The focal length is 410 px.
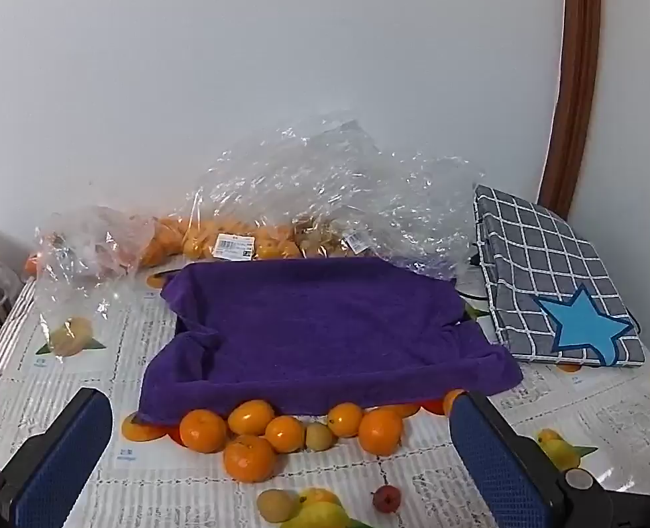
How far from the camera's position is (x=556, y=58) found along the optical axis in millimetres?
643

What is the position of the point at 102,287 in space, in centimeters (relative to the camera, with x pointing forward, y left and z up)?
(45.1, 27.5, -2.8)

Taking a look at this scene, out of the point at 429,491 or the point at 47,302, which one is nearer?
the point at 429,491

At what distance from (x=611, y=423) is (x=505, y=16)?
661mm

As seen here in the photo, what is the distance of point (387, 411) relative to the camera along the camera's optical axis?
0.334m

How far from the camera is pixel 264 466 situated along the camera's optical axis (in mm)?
292

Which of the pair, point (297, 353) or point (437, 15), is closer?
point (297, 353)

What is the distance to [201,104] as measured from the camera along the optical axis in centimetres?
56.5

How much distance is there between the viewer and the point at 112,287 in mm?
461

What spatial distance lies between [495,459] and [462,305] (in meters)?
0.410

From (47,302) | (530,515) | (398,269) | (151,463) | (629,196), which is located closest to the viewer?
(530,515)

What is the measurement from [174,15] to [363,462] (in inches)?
24.11

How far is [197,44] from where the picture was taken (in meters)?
0.517

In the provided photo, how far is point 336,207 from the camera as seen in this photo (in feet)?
1.953

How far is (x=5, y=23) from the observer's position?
40.0 cm

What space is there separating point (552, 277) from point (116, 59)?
2.390ft

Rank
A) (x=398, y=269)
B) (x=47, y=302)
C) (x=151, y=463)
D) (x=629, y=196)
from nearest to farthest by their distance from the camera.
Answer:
(x=151, y=463) < (x=47, y=302) < (x=398, y=269) < (x=629, y=196)

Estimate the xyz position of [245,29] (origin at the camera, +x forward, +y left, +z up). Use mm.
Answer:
(522, 109, 348)

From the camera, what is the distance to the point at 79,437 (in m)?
0.077

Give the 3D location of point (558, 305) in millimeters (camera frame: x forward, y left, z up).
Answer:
(508, -332, -56)

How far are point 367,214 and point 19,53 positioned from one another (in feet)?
1.977

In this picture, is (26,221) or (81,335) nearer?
(81,335)

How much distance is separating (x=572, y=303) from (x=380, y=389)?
34.2cm
